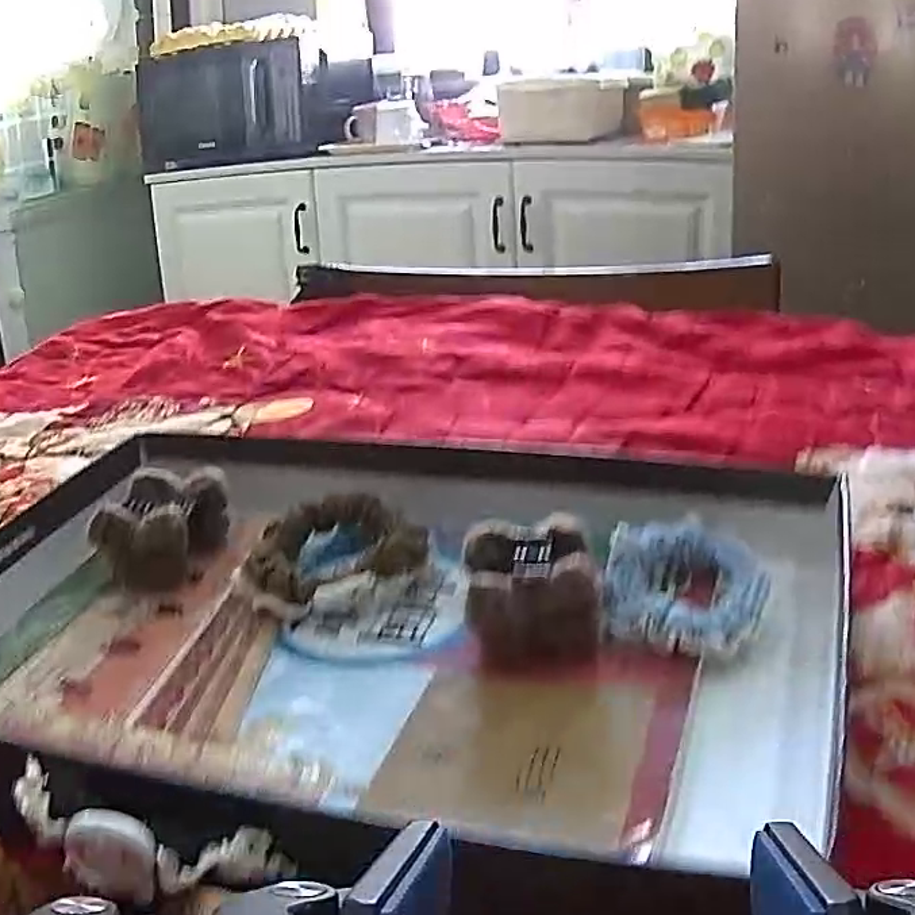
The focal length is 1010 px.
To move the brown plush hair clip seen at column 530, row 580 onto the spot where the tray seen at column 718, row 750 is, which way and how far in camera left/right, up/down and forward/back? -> 2 in right, then 2 in down, then 1 in back
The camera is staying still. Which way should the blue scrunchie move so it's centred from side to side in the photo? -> Left
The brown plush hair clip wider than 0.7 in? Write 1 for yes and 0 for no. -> 1
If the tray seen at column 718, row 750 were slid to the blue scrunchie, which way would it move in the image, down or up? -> Up
